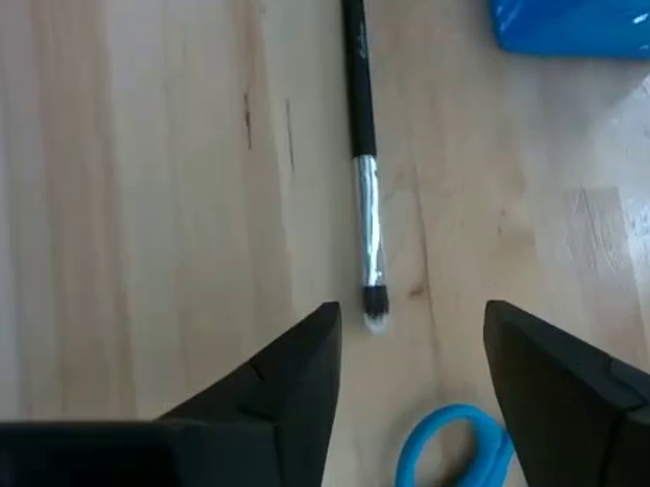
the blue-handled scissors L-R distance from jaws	Right 1in.
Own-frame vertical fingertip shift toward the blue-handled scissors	Down.
